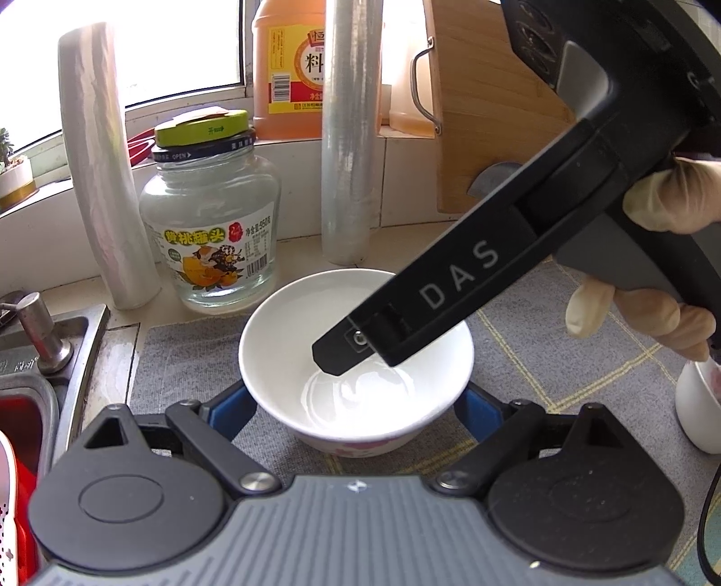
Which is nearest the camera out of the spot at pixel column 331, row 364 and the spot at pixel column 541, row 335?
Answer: The spot at pixel column 331, row 364.
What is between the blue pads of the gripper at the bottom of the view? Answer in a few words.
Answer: a white bowl
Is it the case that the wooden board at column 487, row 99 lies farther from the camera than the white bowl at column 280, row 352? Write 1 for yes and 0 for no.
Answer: 1
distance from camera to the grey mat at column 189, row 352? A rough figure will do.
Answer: 218 mm.
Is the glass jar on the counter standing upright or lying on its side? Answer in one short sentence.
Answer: The glass jar is standing upright.
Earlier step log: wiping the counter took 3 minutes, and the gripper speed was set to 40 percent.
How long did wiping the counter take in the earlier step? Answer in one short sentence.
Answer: Wiping the counter took 3 minutes.
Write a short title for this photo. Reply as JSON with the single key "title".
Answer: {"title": "Robot gripper at work on a kitchen counter by a window"}
